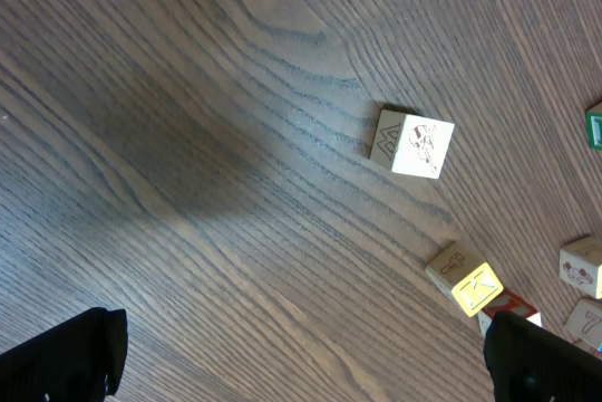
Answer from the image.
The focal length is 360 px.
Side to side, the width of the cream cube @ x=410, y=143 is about 0.039 m.
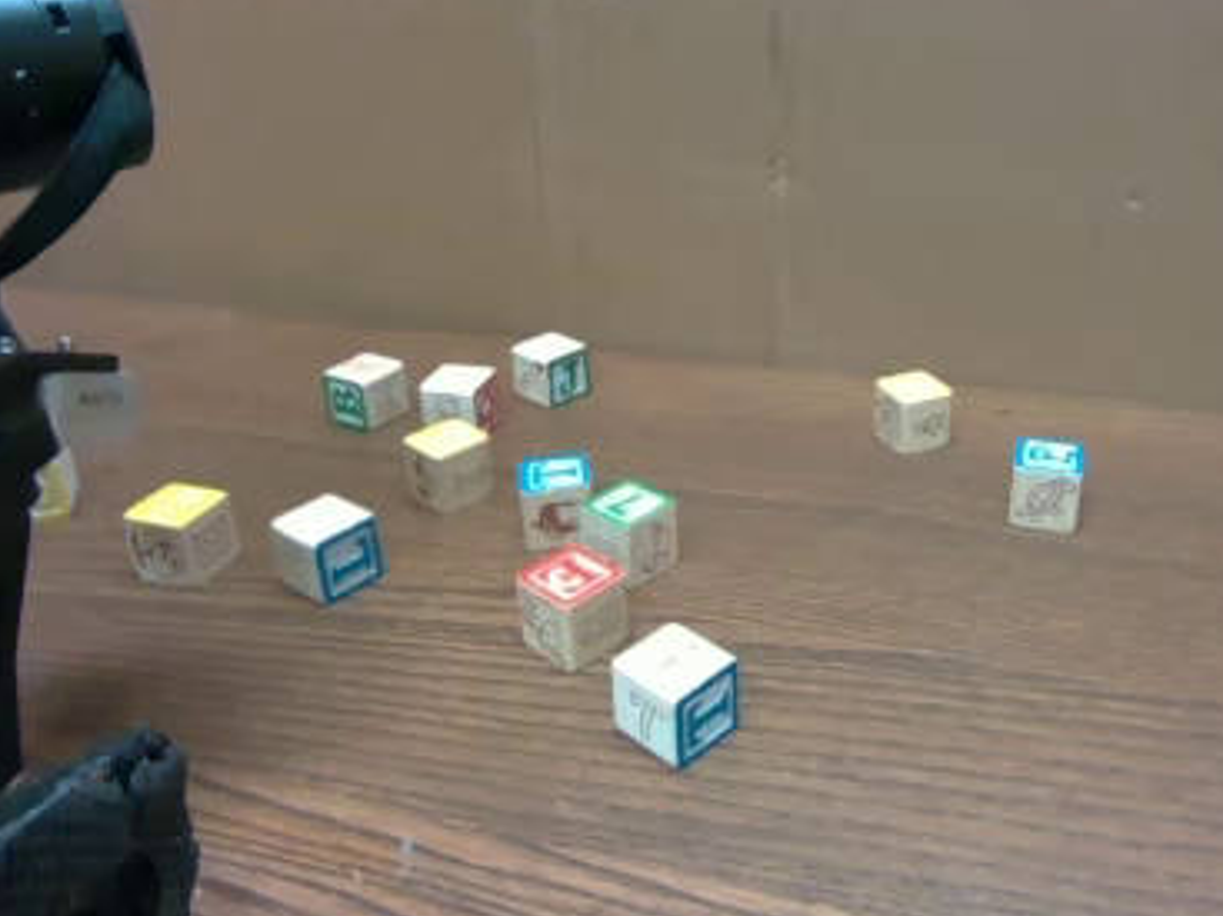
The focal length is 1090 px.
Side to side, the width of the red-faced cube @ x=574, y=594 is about 0.037 m.
